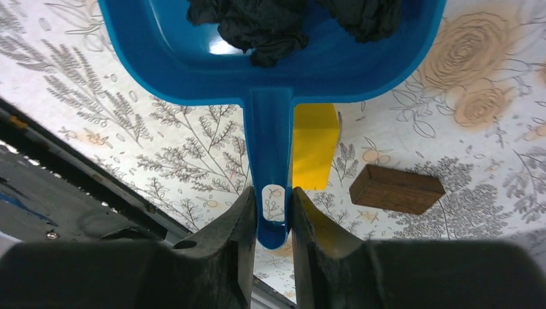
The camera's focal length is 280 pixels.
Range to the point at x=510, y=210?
9.3 inches

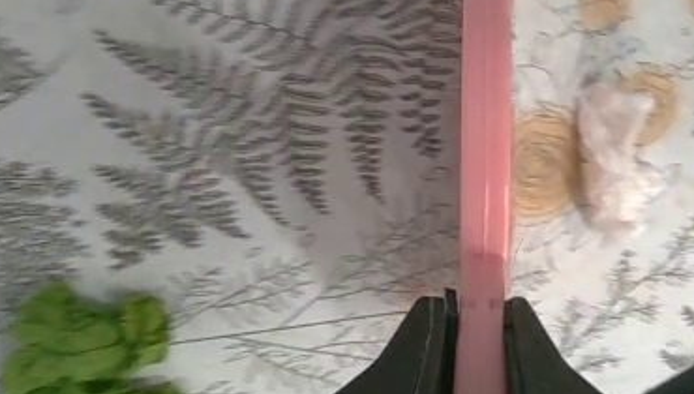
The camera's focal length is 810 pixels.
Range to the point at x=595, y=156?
10.2 inches

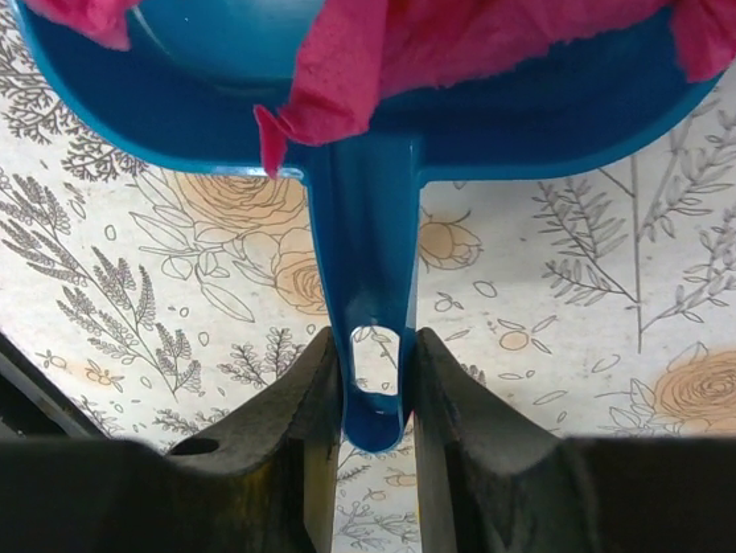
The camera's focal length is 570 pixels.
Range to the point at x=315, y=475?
3.6 inches

